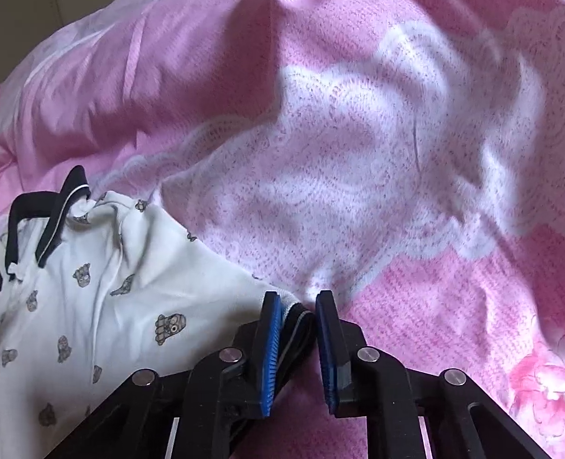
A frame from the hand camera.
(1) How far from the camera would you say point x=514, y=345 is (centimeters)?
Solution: 8.6 centimeters
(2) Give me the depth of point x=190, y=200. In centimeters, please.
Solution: 17.0 centimeters
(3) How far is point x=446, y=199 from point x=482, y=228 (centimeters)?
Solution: 2.3 centimeters
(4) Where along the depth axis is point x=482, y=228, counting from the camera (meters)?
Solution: 0.110 meters
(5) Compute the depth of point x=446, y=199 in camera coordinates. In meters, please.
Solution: 0.120 meters
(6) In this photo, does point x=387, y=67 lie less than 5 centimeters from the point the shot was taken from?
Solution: No
